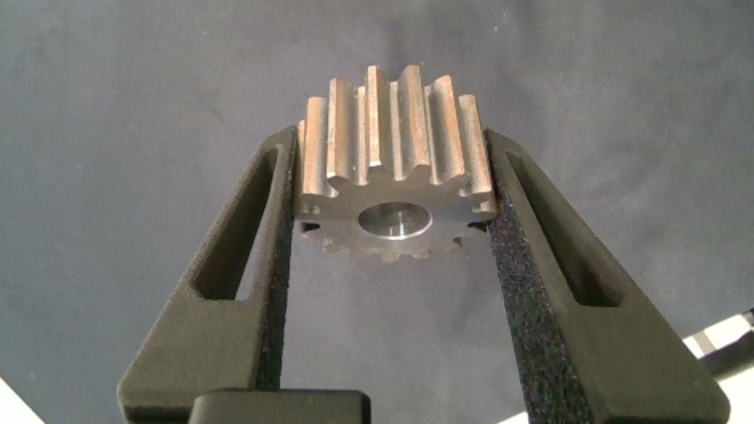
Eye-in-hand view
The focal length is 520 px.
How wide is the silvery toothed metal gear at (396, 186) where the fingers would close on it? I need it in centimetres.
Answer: About 3.9 centimetres.
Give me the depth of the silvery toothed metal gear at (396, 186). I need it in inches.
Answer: About 4.1 inches.
